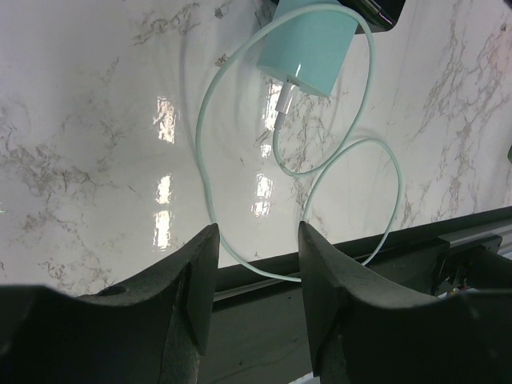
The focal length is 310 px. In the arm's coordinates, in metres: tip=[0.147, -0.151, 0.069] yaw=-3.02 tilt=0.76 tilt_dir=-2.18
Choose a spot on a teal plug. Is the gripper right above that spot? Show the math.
Teal plug: pixel (305, 52)
Spot straight below the gripper: (202, 193)
Error right in the image ≈ 0.038 m
Error up in the image ≈ 0.082 m
Image right, in the arm's axes = (cos(yaw), sin(yaw)) = (cos(-3.02), sin(-3.02)) = (-0.993, -0.121)
Image up, in the arm's axes = (-sin(yaw), cos(yaw)) = (0.121, -0.993)
Move = error right × image right + error up × image up = 0.038 × (-0.993, -0.121) + 0.082 × (0.121, -0.993) = (-0.028, -0.086) m
Goal = tip + move = (0.147, -0.151) + (-0.028, -0.086) = (0.119, -0.237) m
Length of the move = √((-0.028)² + (-0.086)²) = 0.090 m
Lined up (within 0.02 m)? 0.090 ≥ 0.02, so no
